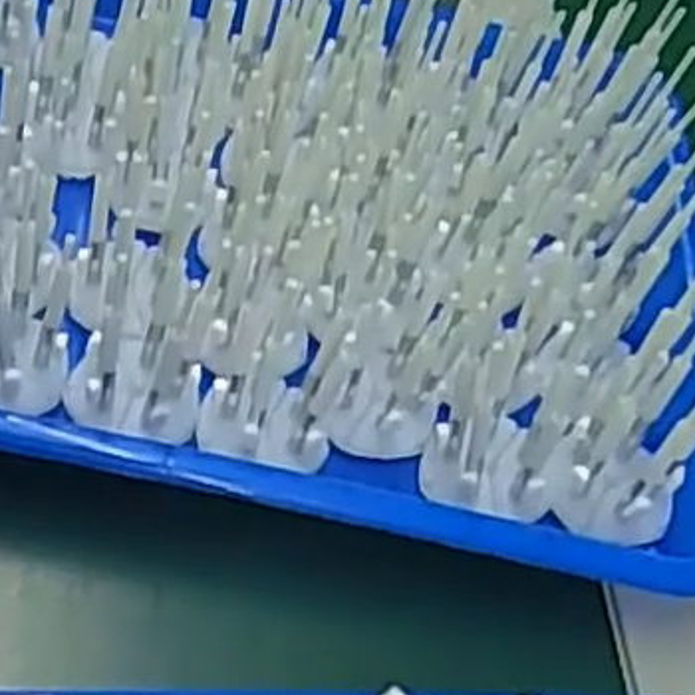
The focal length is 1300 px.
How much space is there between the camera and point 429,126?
17.84 inches

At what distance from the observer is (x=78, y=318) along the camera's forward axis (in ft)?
1.30

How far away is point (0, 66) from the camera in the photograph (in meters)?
0.48

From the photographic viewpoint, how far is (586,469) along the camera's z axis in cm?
38.7

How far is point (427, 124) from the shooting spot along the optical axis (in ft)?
1.48

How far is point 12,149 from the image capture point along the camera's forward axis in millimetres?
413

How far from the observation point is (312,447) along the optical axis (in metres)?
0.37
